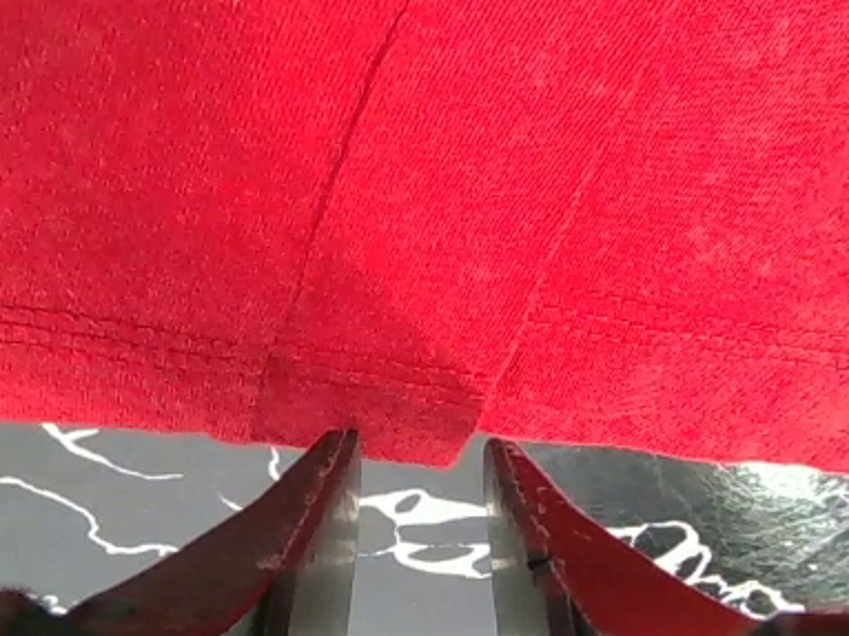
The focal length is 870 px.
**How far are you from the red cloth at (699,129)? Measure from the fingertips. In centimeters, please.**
6.9

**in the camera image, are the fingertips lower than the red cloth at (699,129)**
yes

